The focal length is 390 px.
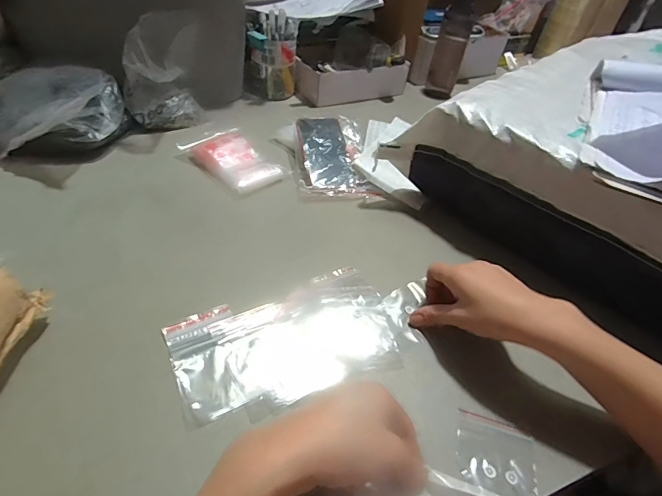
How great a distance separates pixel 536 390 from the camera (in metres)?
0.402

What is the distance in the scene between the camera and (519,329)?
348 millimetres

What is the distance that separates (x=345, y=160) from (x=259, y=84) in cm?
38.1

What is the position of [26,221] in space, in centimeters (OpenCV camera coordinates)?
(-37.5, -3.2, 48.2)

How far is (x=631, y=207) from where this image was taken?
404 mm

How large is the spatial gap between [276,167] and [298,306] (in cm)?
26.2

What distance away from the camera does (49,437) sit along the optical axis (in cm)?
31.4

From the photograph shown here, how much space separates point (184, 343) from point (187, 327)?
20 millimetres

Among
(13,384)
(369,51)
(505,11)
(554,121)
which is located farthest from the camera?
(505,11)

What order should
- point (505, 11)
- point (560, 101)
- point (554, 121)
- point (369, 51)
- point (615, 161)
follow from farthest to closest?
1. point (505, 11)
2. point (369, 51)
3. point (560, 101)
4. point (554, 121)
5. point (615, 161)

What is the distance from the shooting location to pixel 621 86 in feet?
1.761

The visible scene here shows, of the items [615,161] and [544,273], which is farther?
[544,273]

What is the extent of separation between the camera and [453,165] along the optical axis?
1.760 feet

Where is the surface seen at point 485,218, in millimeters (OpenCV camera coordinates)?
(217, -41, 551)

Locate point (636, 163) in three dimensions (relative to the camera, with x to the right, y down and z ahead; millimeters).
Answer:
(323, -89, 415)

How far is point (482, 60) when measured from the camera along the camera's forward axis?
1.063 m

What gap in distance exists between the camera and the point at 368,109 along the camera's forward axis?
2.668 feet

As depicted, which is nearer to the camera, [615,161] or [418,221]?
[615,161]

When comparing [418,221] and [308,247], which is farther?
[418,221]

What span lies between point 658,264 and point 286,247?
1.369 ft

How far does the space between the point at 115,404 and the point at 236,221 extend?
0.273 metres

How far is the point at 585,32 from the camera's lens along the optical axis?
44.14 inches

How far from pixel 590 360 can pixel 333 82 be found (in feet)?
2.230
